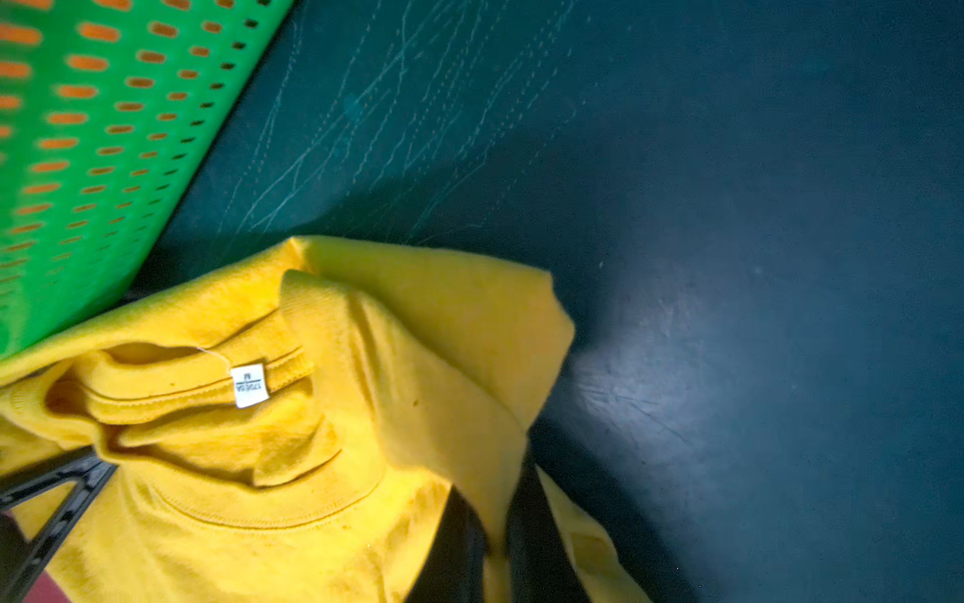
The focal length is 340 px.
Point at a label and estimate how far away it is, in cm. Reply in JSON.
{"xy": [249, 375], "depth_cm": 14.7}
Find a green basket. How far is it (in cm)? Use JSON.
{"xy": [122, 76], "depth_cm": 8.8}
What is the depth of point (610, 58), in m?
0.099
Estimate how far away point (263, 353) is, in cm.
14.5
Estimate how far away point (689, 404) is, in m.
0.116
